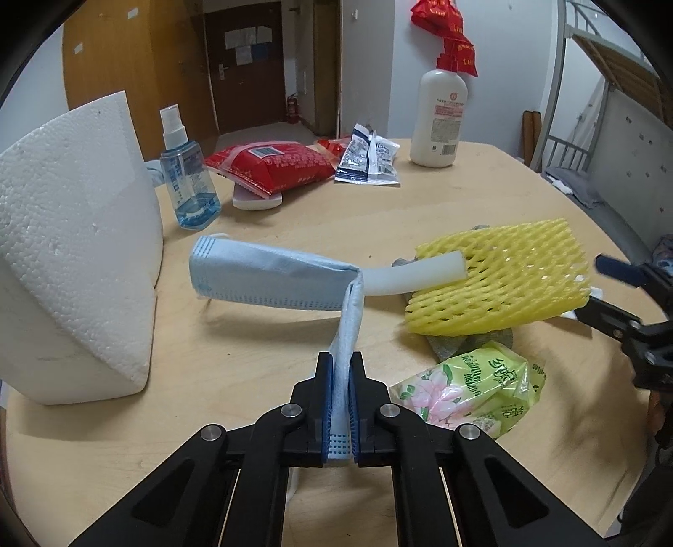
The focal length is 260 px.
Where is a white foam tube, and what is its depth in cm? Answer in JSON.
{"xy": [417, 276], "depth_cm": 15.4}
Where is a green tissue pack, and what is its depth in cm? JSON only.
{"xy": [471, 389], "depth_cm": 10.7}
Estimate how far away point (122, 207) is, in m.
0.129
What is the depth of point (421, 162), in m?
0.314
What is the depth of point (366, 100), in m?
1.406
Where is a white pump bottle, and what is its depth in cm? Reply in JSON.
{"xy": [440, 118], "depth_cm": 26.0}
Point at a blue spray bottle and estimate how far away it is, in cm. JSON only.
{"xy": [187, 177], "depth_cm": 19.4}
